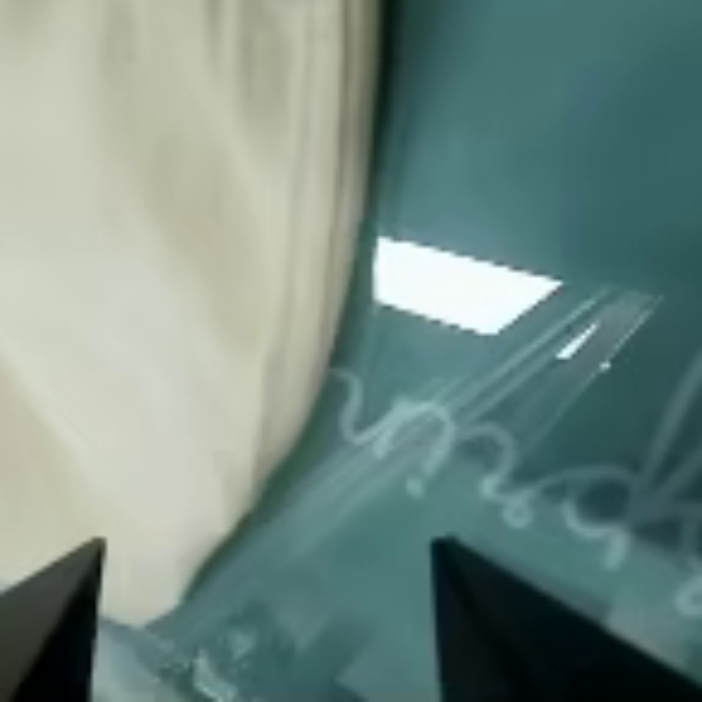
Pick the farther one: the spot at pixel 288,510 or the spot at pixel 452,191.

spot at pixel 288,510

